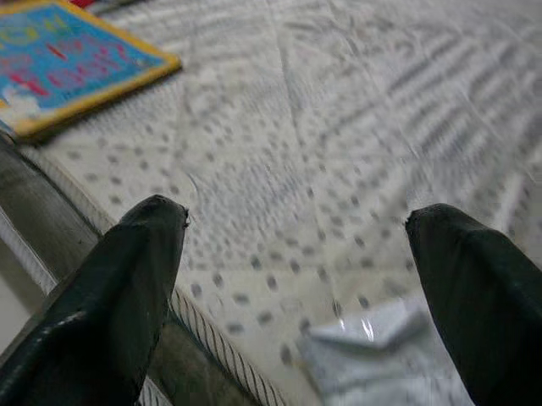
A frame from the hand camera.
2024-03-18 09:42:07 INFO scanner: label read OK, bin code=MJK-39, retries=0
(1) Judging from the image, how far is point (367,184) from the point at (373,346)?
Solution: They're about 13.5 cm apart.
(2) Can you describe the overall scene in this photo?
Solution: Two dark gripper fingers reach in over a pale, spotted fabric surface with a piped edge. A colourful book with a blue and yellow cover lies at the upper left, and a shiny, creased whitish-silver item lies at the lower right. The picture is rather dim and blurry.
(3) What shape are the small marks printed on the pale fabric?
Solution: They are small, roundish spots.
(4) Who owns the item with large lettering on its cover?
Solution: Can't tell from the photo.
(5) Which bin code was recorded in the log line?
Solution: MJK-39
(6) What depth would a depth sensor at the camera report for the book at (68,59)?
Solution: It's roughly 31.4 cm from the lens.
